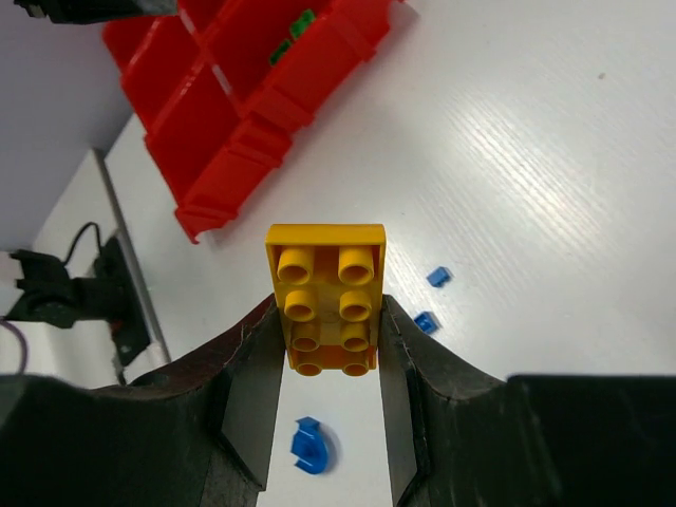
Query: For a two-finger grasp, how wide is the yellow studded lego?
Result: 1.2 in, roughly.
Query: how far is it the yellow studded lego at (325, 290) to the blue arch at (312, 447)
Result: I'd say 12.7 in.
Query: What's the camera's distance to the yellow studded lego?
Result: That's 4.7 in.
